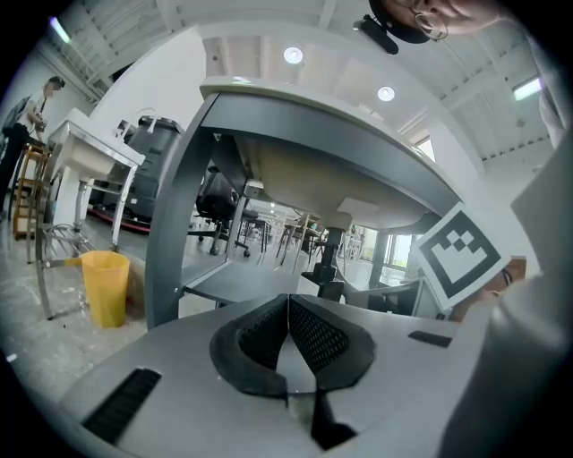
Query: Do you think point <336, 189> or point <360, 157> is closer to the camera? Format: JSON
Result: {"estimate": "point <360, 157>"}
Query: So how far away from us is the point at <327, 274> in this picture, in m? Format: JSON
Result: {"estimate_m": 0.247}
Query: Depth to point <288, 141>, please. (Unit: m) Format: JSON
Result: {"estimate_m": 0.153}
Query: Checking: how far is the grey frame leg at <175, 224> from my camera right now, in m? Format: JSON
Result: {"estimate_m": 0.152}
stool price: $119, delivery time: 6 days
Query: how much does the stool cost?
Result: $119
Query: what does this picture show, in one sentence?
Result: a wide fisheye view from a gripper looking under a grey table in a bright workspace with chairs, a yellow bin and a couple of people around.
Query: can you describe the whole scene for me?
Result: a gripper with dark textured fingers is in front of a grey-framed table in a bright room with a high white ceiling. there's a yellow bin on the left, a person standing near a wooden stool behind it, and office chairs further back. a black and white square marker is on the right, and part of another person's face shows at the top.
